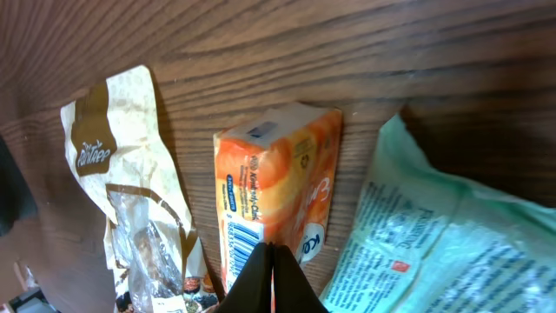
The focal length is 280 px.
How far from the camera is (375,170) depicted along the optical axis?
3.85 inches

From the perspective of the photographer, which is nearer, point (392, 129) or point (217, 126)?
point (392, 129)

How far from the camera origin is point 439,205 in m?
0.086

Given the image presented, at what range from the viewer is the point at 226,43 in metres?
0.137

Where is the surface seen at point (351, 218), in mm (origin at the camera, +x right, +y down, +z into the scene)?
(36, 30, 134)

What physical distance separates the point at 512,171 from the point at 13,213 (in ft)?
1.859

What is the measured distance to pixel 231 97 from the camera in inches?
5.81

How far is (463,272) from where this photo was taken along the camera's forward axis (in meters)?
0.089

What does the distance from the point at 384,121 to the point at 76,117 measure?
0.239 m

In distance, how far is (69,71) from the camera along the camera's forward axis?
0.230m

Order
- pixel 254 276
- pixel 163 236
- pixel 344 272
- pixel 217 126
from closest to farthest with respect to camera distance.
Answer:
1. pixel 254 276
2. pixel 344 272
3. pixel 217 126
4. pixel 163 236

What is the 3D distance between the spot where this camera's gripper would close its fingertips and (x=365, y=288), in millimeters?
47

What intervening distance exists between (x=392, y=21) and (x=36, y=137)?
0.398 metres

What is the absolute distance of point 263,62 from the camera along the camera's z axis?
0.130 m

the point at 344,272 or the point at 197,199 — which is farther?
the point at 197,199

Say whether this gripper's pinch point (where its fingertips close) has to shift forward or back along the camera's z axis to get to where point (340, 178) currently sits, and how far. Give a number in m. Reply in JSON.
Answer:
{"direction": "forward", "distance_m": 0.035}

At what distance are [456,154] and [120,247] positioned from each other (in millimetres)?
280

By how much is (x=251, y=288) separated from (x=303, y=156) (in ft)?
0.143

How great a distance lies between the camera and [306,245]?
128mm

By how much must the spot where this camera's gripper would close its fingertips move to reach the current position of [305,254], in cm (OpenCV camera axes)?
(1.4, 1.1, 3.6)

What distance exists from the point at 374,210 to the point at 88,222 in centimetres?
35.2

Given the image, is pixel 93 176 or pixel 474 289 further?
pixel 93 176

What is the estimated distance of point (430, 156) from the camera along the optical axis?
0.106 metres

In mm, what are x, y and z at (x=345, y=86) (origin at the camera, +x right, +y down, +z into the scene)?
(28, -28, 114)

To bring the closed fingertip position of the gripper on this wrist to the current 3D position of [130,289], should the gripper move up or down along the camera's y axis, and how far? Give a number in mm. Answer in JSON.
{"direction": "down", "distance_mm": 89}

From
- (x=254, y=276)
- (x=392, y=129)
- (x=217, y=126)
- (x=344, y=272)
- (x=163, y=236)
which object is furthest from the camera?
(x=163, y=236)

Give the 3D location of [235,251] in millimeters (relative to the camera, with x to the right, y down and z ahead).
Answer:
(-14, 33, 97)
